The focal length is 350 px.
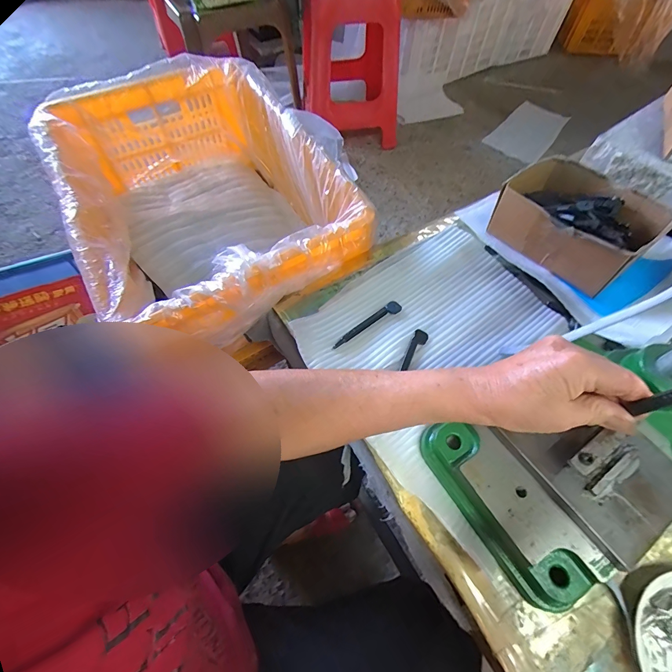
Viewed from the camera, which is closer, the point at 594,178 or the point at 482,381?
the point at 482,381

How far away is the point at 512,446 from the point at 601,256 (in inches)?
9.35

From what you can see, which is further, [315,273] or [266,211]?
[266,211]

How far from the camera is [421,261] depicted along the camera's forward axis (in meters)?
0.449

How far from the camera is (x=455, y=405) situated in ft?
0.853

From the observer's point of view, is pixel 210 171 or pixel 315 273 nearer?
pixel 315 273

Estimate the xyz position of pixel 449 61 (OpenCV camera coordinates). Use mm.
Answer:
(459, -1109, 1418)

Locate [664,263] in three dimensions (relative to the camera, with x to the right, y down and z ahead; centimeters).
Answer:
(38.3, -8.5, 40.9)

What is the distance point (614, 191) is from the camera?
1.432 feet

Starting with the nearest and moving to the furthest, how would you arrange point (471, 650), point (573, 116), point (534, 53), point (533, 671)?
point (533, 671), point (471, 650), point (573, 116), point (534, 53)

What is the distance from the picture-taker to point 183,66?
0.583m

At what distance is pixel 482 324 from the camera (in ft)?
1.347

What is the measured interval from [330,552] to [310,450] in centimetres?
57.9

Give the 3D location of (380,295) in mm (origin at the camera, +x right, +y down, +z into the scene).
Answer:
(54, -50, 426)

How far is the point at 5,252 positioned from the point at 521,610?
1.447 m

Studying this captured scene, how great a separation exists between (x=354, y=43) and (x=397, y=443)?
1457mm

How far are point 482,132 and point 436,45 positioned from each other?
1.190 feet

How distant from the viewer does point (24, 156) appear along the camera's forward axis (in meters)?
1.164

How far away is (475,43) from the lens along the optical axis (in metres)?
1.406

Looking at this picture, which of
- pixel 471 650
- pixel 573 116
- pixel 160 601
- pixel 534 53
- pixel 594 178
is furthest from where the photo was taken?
pixel 534 53

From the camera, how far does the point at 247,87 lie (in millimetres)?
600

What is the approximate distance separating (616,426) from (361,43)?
1505mm

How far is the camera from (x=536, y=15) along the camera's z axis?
1.424 metres
